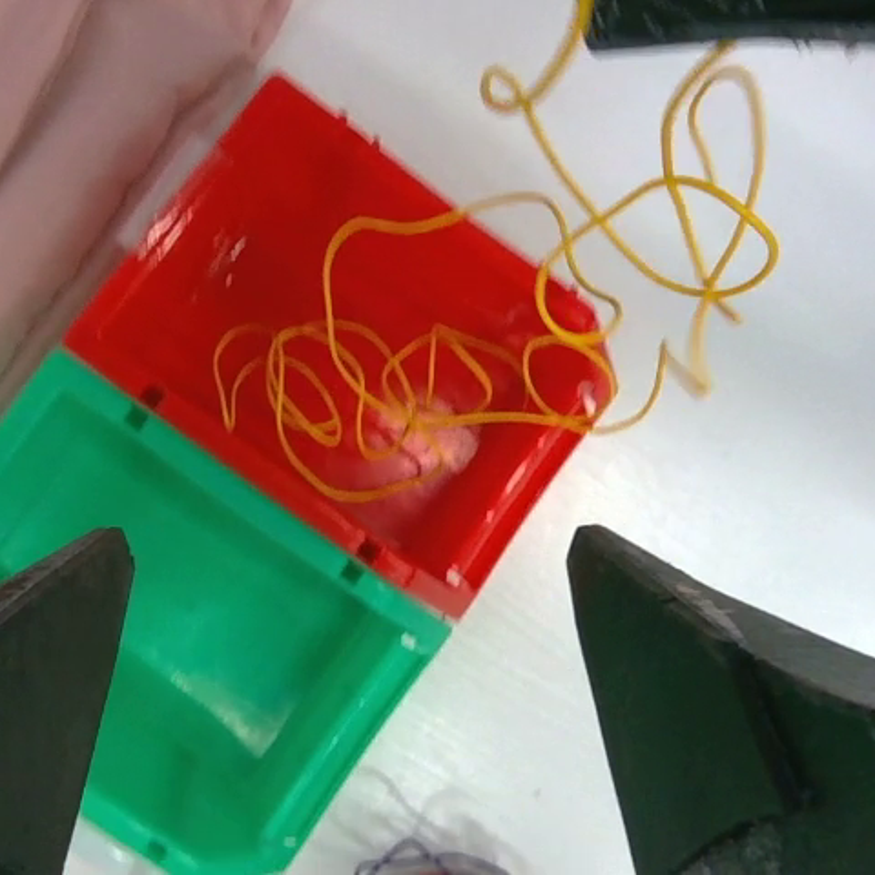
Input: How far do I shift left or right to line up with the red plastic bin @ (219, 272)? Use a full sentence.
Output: The arm's lateral step to align the jaws with the red plastic bin @ (219, 272) is 5.6 cm left.
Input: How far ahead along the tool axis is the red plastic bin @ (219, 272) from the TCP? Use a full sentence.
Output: In the pointing direction, the distance still to close between the jaws and the red plastic bin @ (219, 272) is 18.7 cm.
